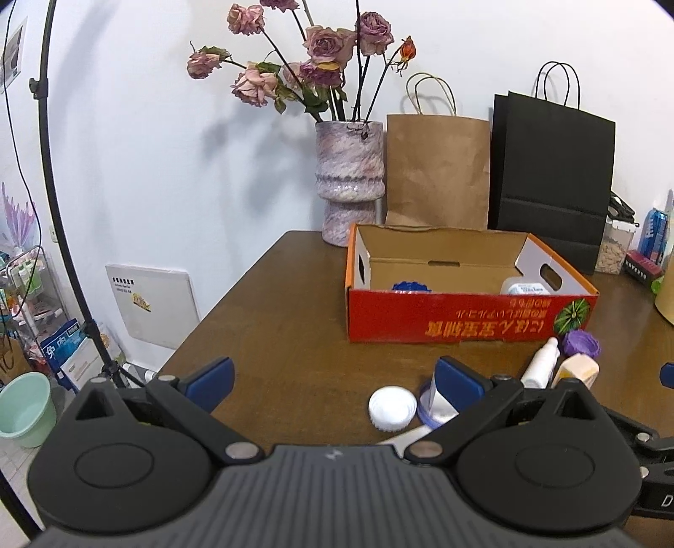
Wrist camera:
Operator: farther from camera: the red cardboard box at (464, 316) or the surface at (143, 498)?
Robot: The more distant is the red cardboard box at (464, 316).
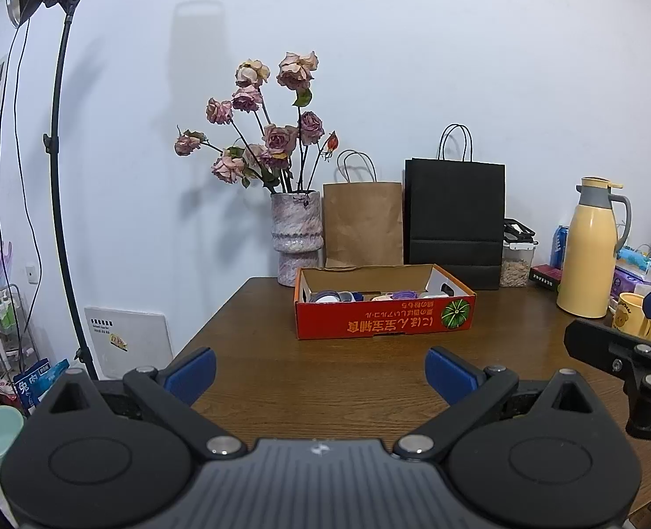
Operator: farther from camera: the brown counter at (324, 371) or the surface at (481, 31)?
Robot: The more distant is the surface at (481, 31).
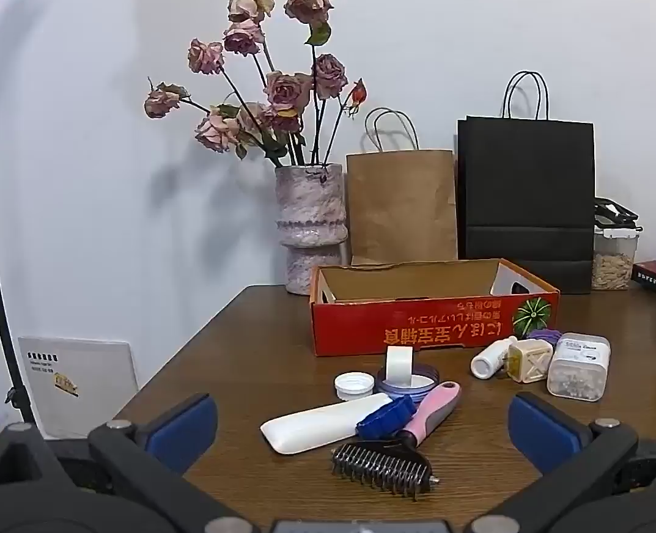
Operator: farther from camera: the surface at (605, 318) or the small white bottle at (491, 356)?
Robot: The more distant is the surface at (605, 318).
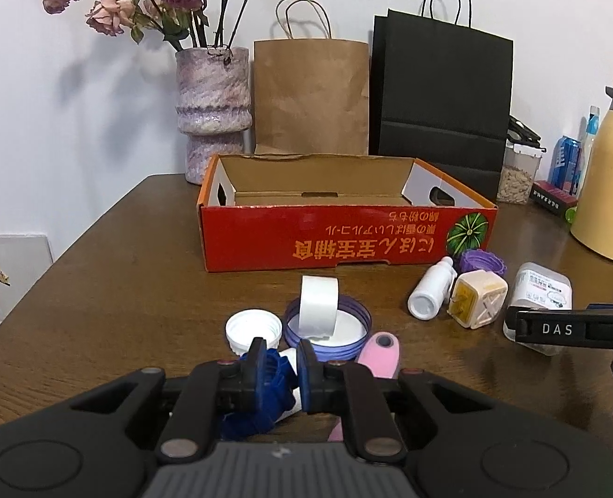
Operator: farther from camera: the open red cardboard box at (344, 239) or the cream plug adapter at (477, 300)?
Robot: The more distant is the open red cardboard box.
